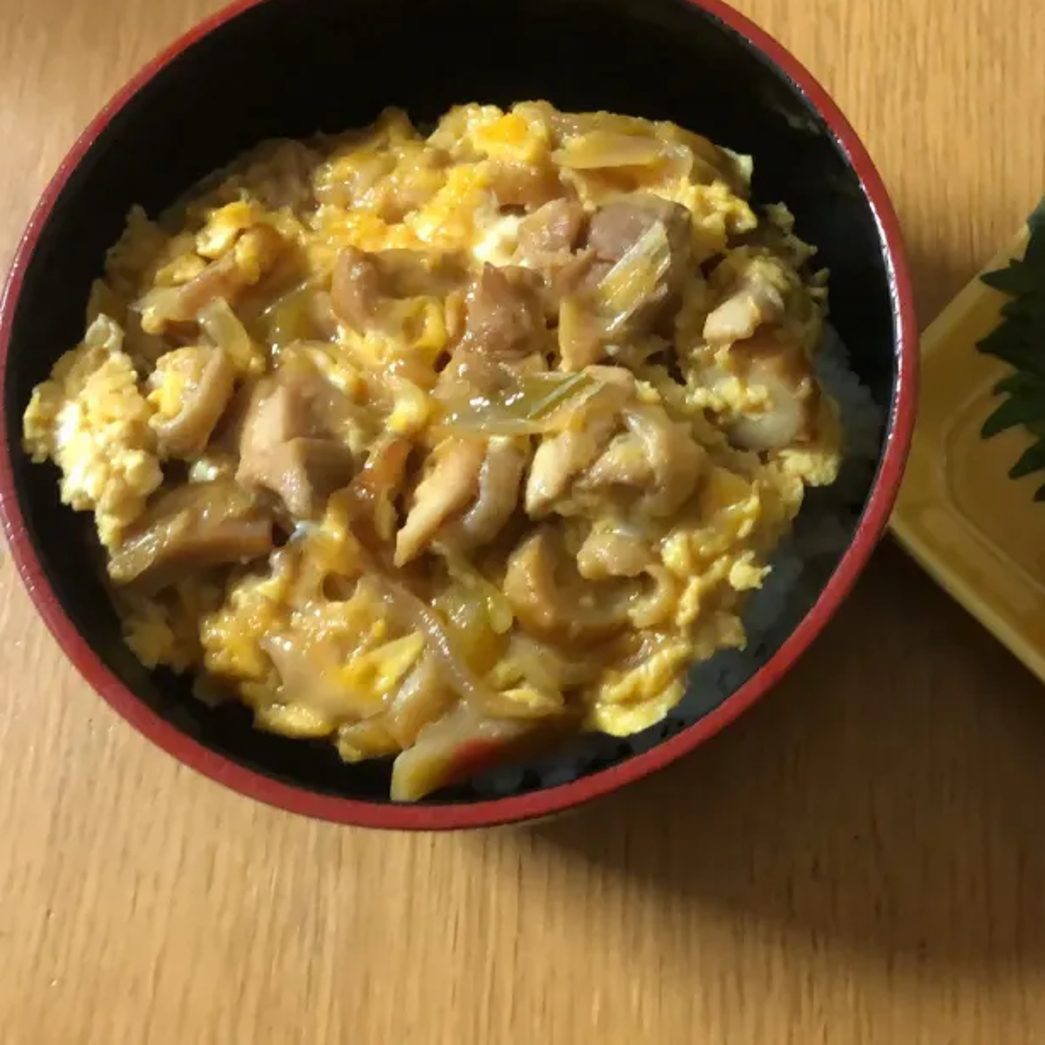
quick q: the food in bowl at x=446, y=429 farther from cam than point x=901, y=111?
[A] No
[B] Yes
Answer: A
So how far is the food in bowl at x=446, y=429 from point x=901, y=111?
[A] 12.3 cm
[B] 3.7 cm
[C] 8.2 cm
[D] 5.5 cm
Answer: A
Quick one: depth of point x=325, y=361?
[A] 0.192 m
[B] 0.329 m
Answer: B
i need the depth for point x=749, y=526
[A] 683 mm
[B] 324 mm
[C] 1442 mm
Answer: B
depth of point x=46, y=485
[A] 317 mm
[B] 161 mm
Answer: A
